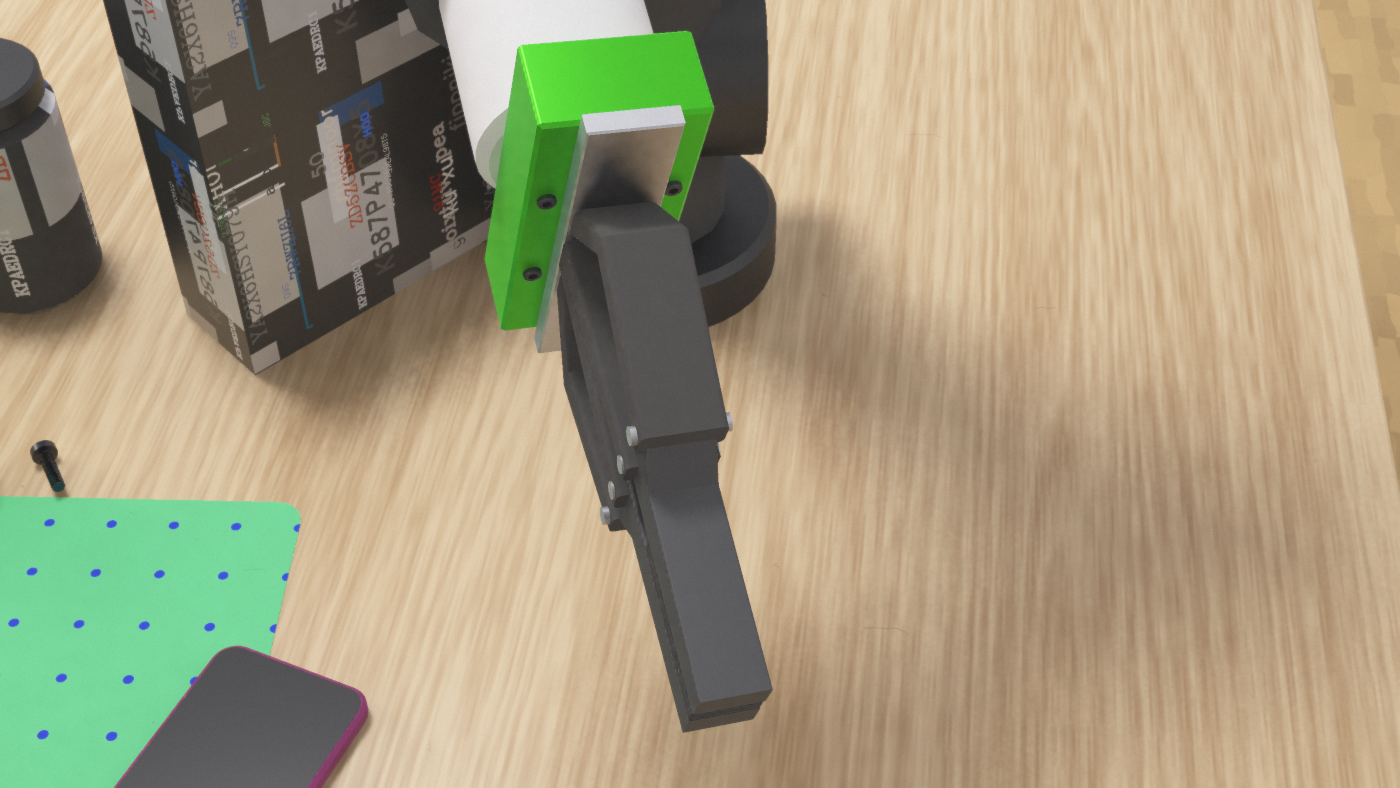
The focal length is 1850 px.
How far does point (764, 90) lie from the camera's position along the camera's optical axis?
801 millimetres

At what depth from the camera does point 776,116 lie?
100.6 cm

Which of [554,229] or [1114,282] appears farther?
[1114,282]

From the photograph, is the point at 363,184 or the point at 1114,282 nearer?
the point at 363,184

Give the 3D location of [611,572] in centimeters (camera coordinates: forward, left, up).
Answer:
(78.4, 3.7, -7.5)

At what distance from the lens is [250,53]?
0.762m

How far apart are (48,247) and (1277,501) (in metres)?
0.573

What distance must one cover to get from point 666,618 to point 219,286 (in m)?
0.473

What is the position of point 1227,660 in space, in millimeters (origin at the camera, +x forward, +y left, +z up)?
(752, -214, -108)

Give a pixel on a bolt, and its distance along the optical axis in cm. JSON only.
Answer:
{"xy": [47, 460], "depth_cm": 81.6}

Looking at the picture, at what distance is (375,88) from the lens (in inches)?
32.38

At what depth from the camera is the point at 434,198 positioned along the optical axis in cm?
88.8

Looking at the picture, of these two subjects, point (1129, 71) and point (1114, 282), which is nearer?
point (1114, 282)

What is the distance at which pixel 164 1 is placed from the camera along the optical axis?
2.361 ft

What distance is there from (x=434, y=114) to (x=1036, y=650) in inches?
14.35

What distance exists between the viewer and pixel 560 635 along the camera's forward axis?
760mm

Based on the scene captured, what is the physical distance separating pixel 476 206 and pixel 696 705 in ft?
1.765

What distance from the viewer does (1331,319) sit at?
0.894 meters
